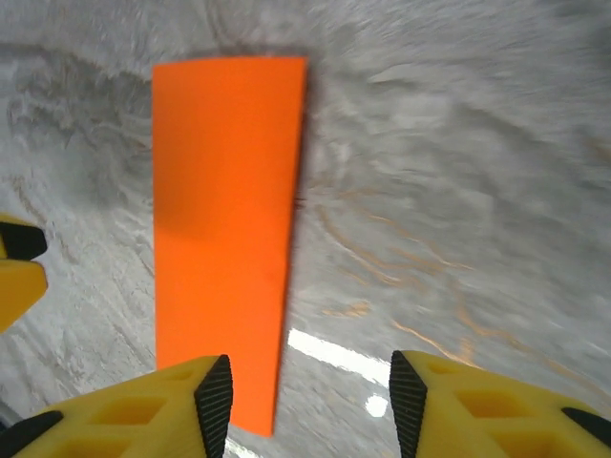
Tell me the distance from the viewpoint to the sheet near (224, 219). 19.6 centimeters
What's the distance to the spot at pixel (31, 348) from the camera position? 32.8 centimeters
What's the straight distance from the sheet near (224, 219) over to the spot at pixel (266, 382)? 8.8 centimeters
